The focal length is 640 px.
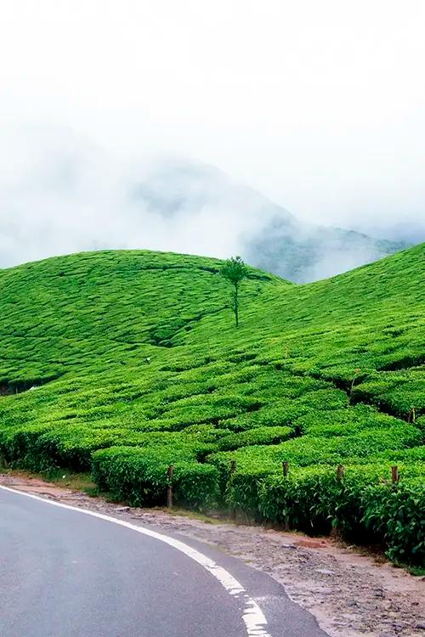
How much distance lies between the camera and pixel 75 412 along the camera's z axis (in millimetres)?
35219

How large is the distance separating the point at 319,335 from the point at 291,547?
33272mm

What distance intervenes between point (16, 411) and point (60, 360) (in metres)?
22.9

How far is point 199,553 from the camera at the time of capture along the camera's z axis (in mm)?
12406

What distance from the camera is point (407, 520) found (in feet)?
39.7

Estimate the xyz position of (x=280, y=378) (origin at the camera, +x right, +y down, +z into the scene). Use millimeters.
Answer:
(3634, 3223, 34594)

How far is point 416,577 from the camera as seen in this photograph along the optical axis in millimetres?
10953

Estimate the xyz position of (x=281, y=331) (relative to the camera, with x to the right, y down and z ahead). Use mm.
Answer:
(5906, 1123, 54844)

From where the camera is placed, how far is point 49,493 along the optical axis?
24.2 metres

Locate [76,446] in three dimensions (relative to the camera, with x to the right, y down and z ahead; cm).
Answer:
(-580, 543, 2733)

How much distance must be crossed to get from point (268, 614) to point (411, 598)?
265 centimetres

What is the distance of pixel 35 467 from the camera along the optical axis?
30078 millimetres

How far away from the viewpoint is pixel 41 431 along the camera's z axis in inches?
1231

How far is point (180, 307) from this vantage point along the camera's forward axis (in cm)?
7912

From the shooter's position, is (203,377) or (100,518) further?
(203,377)

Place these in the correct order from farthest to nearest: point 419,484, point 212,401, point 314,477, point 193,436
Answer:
point 212,401
point 193,436
point 314,477
point 419,484

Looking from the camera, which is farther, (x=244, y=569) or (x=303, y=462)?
(x=303, y=462)

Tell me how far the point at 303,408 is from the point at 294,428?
97.5 inches

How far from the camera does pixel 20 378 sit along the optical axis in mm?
59625

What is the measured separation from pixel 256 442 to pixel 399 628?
16869 mm

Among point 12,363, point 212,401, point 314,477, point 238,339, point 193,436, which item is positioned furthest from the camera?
point 12,363

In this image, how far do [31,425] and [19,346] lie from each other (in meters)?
40.7

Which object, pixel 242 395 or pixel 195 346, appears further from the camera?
pixel 195 346
